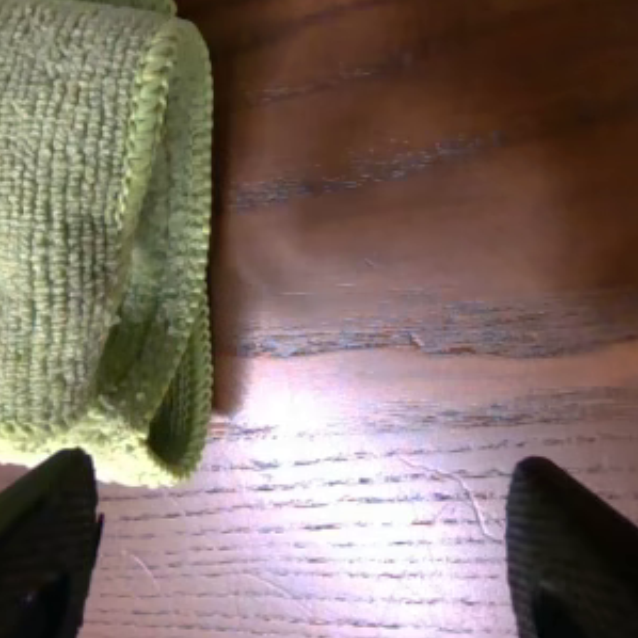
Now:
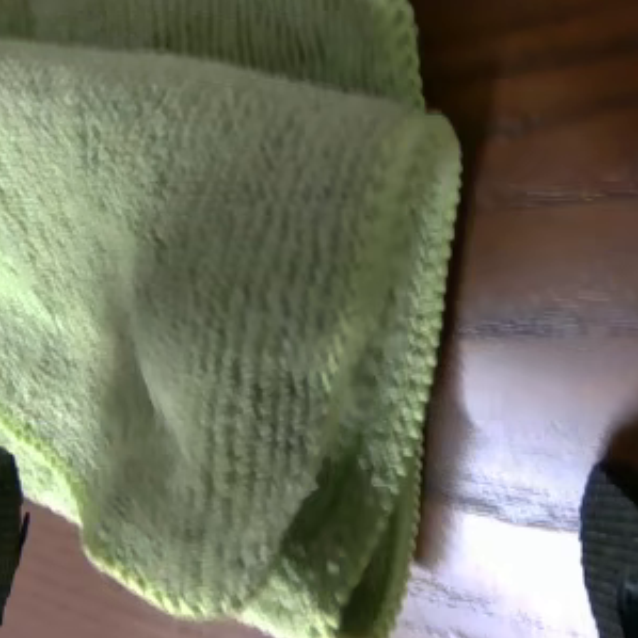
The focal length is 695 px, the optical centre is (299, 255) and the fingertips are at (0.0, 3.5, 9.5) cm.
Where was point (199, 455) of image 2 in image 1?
[21, 285]
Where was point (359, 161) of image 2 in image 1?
[129, 46]
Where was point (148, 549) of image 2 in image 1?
out of view
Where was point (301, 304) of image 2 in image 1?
[94, 153]
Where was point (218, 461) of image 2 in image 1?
[37, 286]
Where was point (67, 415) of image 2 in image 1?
out of view
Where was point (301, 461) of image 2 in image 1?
[104, 287]
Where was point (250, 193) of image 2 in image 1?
[48, 75]
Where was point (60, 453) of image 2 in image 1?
out of view
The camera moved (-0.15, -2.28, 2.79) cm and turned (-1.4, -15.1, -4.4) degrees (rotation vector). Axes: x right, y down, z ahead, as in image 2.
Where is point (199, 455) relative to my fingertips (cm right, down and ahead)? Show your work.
Match in image 1: (21, 285)
Lens distortion: small
Corrected for the turn = (21, 285) rotated by (1.4, 15.1, 4.4) degrees = (217, 253)
Disparity in y = 253 - 455 = -202 px
Pixels from centre = 253 - 255 = -2 px
Depth = (focal length * move down - pixels from centre * move ahead) / disparity = (695 * (-2.28) - (-2) * 2.79) / (-202) = (-1584.6 - (-5.58)) / (-202) = -1579.02 / (-202) = 7.8 cm
Right of the camera = (x - centre x) * depth / focal length = (199 - 299) * 7.8 / 695 = -1.1 cm
Down from the camera = (y - centre y) * depth / focal length = (455 - 255) * 7.8 / 695 = 2.2 cm
Offset = (right, down, depth) - fingertips = (-1.1, 2.2, 7.8) - (0.0, 3.5, 9.5) = (-1.1, -1.3, -1.7) cm
Between the fingers? no
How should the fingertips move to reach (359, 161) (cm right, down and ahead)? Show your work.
Match in image 1: (129, 46)
Lens distortion: small
Corrected for the turn = (129, 46) rotated by (1.4, 15.1, 4.4) degrees = (331, 28)
Disparity in y = 28 - 161 = -133 px
Pixels from centre = 28 - 255 = -227 px
Depth = (focal length * move down - pixels from centre * move ahead) / disparity = (695 * (-2.28) - (-227) * 2.79) / (-133) = (-1584.6 - (-633.33)) / (-133) = -951.27 / (-133) = 7.2 cm
Right of the camera = (x - centre x) * depth / focal length = (359 - 299) * 7.2 / 695 = 0.6 cm
Down from the camera = (y - centre y) * depth / focal length = (161 - 255) * 7.2 / 695 = -1.0 cm
Offset = (right, down, depth) - fingertips = (0.6, -1.0, 7.2) - (0.0, 3.5, 9.5) = (0.6, -4.5, -2.3) cm
Between the fingers? no
